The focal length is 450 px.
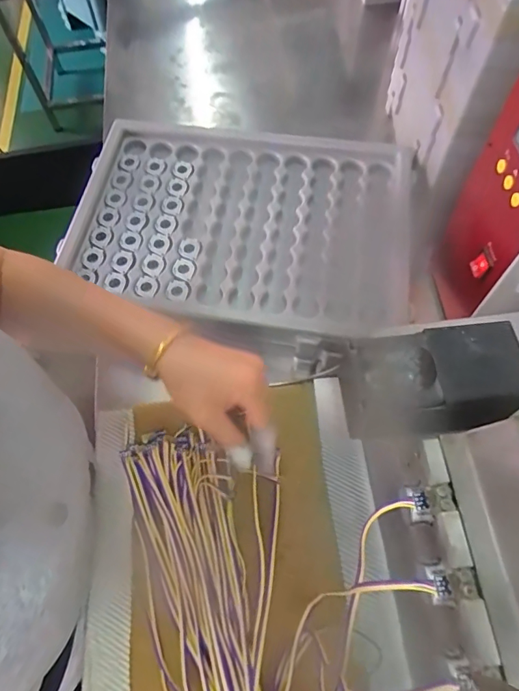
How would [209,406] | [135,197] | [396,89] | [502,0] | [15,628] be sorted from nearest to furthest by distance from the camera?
[15,628]
[209,406]
[502,0]
[135,197]
[396,89]

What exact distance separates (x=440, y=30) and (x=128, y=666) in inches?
28.96

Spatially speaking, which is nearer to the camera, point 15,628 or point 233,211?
point 15,628

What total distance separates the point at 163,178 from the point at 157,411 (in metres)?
0.310

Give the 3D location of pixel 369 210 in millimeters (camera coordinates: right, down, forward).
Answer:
(138, -170, 570)

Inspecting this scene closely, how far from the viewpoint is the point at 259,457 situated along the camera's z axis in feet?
1.129

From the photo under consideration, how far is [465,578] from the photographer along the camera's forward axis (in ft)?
0.810

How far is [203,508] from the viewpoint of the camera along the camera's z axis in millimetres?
424

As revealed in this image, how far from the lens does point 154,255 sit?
53.5cm

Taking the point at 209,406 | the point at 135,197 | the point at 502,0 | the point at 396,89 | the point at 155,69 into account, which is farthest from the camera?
the point at 155,69

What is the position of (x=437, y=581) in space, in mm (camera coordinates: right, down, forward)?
(98, 131, 251)

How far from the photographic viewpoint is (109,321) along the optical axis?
36.9 centimetres

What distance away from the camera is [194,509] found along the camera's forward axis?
426 mm

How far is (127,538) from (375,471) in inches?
9.47

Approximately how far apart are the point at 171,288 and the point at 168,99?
1.614 feet

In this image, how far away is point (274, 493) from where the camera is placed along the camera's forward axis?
42.7 centimetres

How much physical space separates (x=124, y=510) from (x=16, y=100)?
7.464 feet

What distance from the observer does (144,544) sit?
16.52 inches

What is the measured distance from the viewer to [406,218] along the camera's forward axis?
1.852 feet

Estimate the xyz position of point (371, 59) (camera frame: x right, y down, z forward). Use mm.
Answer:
(248, -633, 1002)

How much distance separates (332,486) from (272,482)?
0.193 ft

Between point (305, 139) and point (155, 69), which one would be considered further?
point (155, 69)
